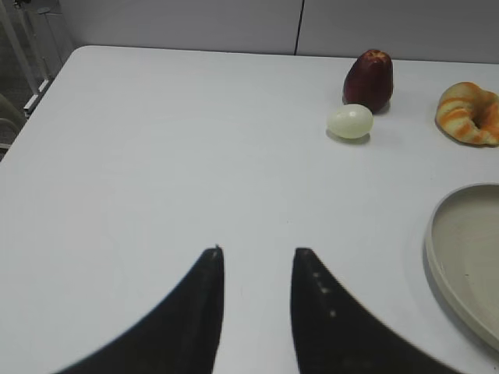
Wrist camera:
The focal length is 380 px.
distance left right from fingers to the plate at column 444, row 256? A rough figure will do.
Estimate: 18 cm right.

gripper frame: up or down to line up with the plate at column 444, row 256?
The gripper should go down.

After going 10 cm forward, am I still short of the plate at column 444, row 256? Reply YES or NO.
YES

